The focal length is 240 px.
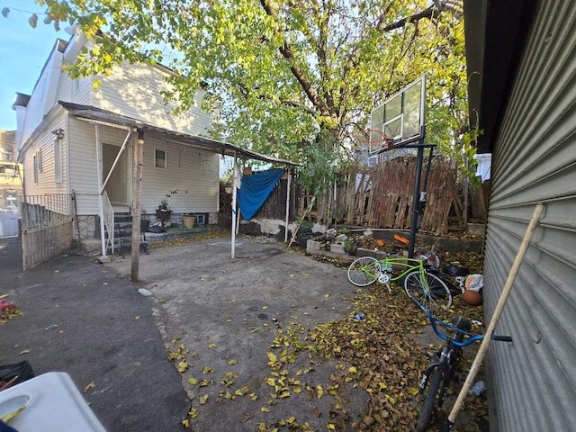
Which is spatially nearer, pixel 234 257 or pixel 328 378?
pixel 328 378

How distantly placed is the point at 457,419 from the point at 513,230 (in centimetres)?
160

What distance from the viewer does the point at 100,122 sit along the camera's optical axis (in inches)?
232

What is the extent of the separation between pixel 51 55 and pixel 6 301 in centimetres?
1113

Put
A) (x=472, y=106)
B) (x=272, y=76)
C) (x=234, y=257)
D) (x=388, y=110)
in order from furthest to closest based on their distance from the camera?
(x=272, y=76)
(x=234, y=257)
(x=388, y=110)
(x=472, y=106)

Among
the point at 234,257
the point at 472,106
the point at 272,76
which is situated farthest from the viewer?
the point at 272,76

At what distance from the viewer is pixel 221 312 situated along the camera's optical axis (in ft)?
11.8

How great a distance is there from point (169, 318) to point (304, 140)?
9.45 meters

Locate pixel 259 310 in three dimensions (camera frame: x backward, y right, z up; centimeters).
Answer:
(-369, -43, -145)

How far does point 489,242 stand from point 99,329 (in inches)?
226

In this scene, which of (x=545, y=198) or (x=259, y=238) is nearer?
(x=545, y=198)

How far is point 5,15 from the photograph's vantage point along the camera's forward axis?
2574 millimetres

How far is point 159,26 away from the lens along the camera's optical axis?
17.4 feet

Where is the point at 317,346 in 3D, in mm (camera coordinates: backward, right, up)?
(-2848, 344, -1542)

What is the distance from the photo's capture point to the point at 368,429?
1849mm

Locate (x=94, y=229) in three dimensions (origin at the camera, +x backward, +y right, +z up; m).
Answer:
(-7.33, -5.88, -0.42)

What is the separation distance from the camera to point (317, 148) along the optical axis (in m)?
8.20

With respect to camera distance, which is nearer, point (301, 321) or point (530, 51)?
point (530, 51)

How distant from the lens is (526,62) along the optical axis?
203 cm

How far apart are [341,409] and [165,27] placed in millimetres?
7746

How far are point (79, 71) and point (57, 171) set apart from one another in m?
4.69

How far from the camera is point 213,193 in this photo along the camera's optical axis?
11055 millimetres

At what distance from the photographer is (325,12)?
8.25m
